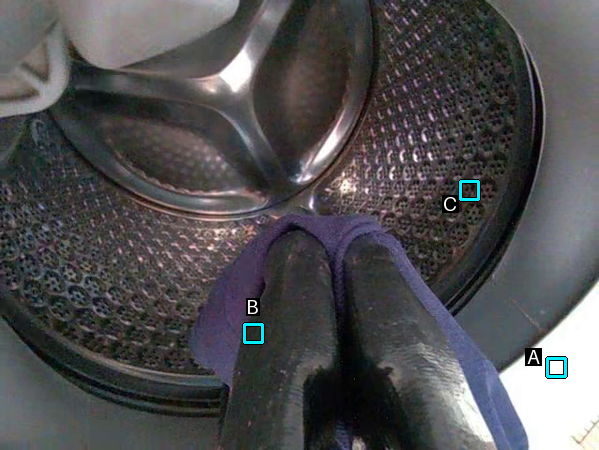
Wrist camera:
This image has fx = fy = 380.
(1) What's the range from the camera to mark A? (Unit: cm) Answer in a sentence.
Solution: From where the picture was taken, mark A is about 22.8 centimetres away.
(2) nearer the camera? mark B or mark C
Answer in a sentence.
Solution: Between mark B and mark C, the lens is nearest to mark B.
